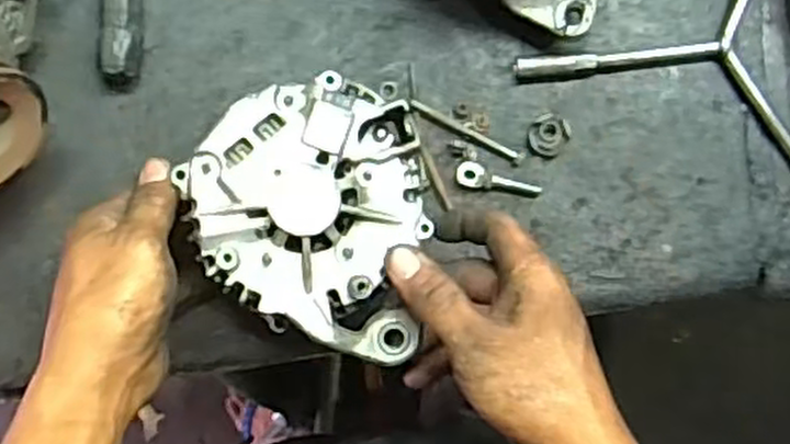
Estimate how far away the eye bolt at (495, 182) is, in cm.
53.2
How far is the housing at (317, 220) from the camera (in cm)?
44.4
